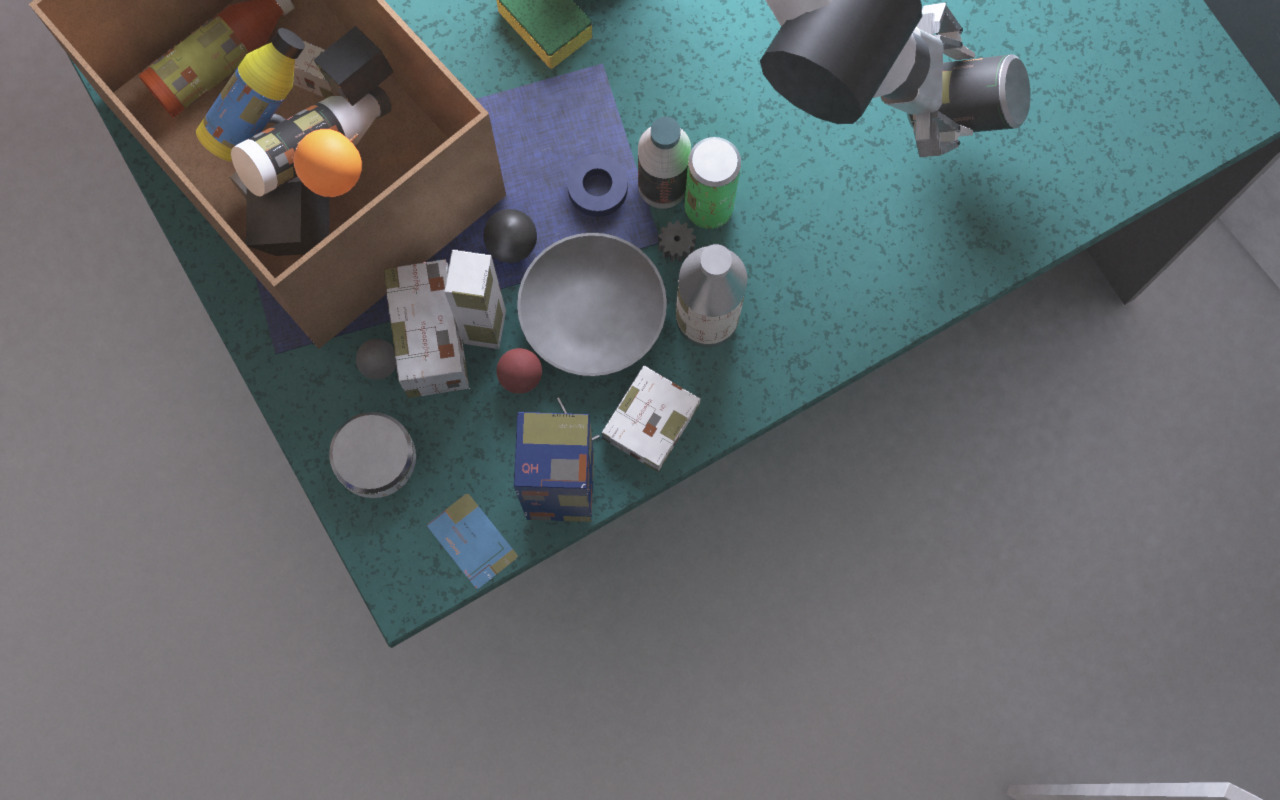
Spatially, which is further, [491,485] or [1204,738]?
[1204,738]

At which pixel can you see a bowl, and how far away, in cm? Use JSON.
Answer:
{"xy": [592, 304], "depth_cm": 172.9}

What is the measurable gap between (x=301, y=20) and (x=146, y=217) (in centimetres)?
75.2

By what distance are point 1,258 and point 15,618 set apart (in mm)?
539

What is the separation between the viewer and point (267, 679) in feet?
7.50

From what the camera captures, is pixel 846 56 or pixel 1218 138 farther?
pixel 1218 138

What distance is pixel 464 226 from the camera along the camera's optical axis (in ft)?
5.72

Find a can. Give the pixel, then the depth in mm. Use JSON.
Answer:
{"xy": [712, 182], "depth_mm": 1627}

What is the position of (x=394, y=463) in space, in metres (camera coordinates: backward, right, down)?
(-1.659, -0.250, 0.065)

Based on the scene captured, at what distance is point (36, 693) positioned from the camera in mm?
2282

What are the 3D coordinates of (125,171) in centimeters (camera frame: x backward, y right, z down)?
(-246.3, -77.8, -34.5)

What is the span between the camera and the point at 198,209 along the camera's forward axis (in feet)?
5.69

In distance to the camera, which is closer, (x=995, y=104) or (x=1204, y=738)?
(x=995, y=104)

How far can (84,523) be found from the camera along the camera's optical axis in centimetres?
233.8

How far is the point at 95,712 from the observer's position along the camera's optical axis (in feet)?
7.47

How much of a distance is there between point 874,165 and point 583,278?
0.34m

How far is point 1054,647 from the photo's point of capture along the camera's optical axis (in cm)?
230.1

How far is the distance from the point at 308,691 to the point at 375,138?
0.88m

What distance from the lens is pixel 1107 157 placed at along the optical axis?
1776 mm
